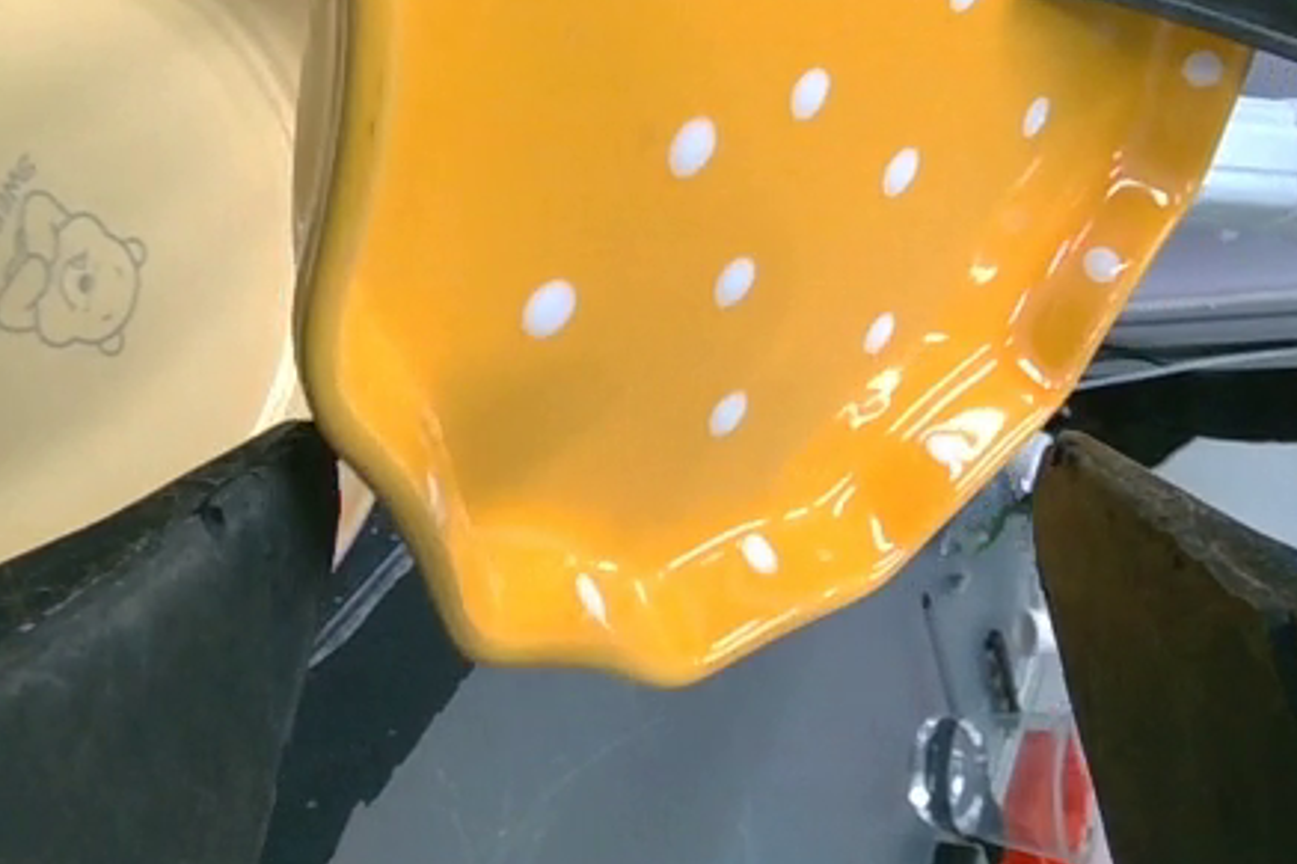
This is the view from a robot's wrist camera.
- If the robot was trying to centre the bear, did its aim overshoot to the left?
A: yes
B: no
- B
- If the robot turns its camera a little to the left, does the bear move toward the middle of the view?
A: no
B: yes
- B
